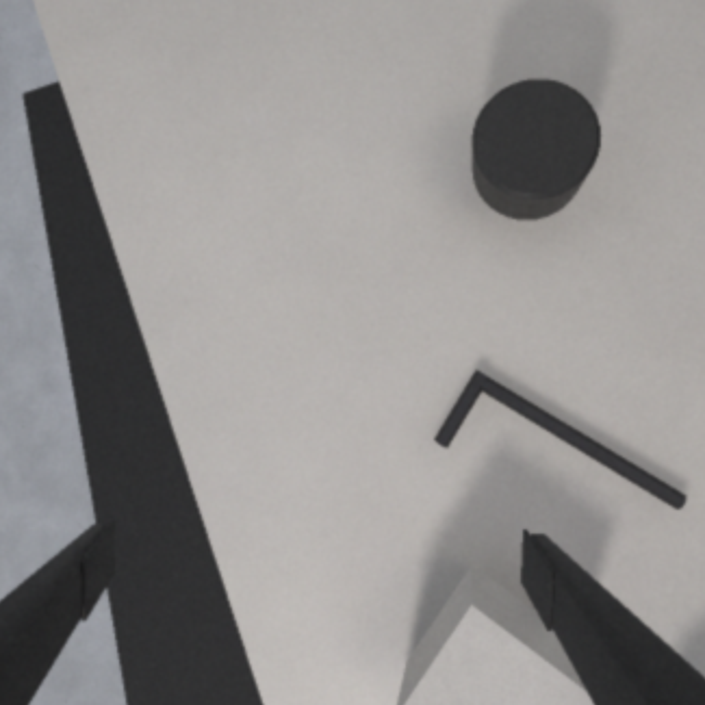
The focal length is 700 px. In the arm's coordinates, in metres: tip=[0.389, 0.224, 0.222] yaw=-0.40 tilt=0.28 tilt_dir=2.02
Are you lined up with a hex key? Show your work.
Hex key: at (558, 430)
Where the gripper would land: (397, 453)
Gap right in the picture ≈ 0.052 m
Gap up in the picture ≈ 0.011 m
Picture right, in the arm's axes = (cos(yaw), sin(yaw)) = (cos(-0.40), sin(-0.40)) = (0.921, -0.389)
Picture up, in the arm's axes = (-sin(yaw), cos(yaw)) = (0.389, 0.921)
Move = gap right × picture right + gap up × picture up = 0.052 × (0.921, -0.389) + 0.011 × (0.389, 0.921) = (0.052, -0.010) m
Goal = tip + move = (0.389, 0.224) + (0.052, -0.010) = (0.441, 0.214) m
Length of the move = √(0.052² + (-0.010)²) = 0.053 m
Lined up (within 0.02 m)? 0.053 ≥ 0.02, so no
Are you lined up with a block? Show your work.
Block: at (493, 693)
Where the gripper would land: (397, 453)
Gap right in the picture ≈ 0.030 m
Gap up in the picture ≈ -0.057 m
Picture right, in the arm's axes = (cos(yaw), sin(yaw)) = (cos(-0.40), sin(-0.40)) = (0.921, -0.389)
Picture up, in the arm's axes = (-sin(yaw), cos(yaw)) = (0.389, 0.921)
Move = gap right × picture right + gap up × picture up = 0.030 × (0.921, -0.389) + (-0.057) × (0.389, 0.921) = (0.005, -0.064) m
Goal = tip + move = (0.389, 0.224) + (0.005, -0.064) = (0.394, 0.160) m
Length of the move = √(0.005² + (-0.064)²) = 0.064 m
Lined up (within 0.02 m)? 0.064 ≥ 0.02, so no
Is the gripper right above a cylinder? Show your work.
Cylinder: at (534, 148)
Where the gripper would land: (397, 453)
Gap right in the picture ≈ 0.042 m
Gap up in the picture ≈ 0.095 m
Picture right, in the arm's axes = (cos(yaw), sin(yaw)) = (cos(-0.40), sin(-0.40)) = (0.921, -0.389)
Picture up, in the arm's axes = (-sin(yaw), cos(yaw)) = (0.389, 0.921)
Move = gap right × picture right + gap up × picture up = 0.042 × (0.921, -0.389) + 0.095 × (0.389, 0.921) = (0.076, 0.071) m
Goal = tip + move = (0.389, 0.224) + (0.076, 0.071) = (0.465, 0.295) m
Length of the move = √(0.076² + 0.071²) = 0.104 m
Lined up (within 0.02 m)? 0.104 ≥ 0.02, so no
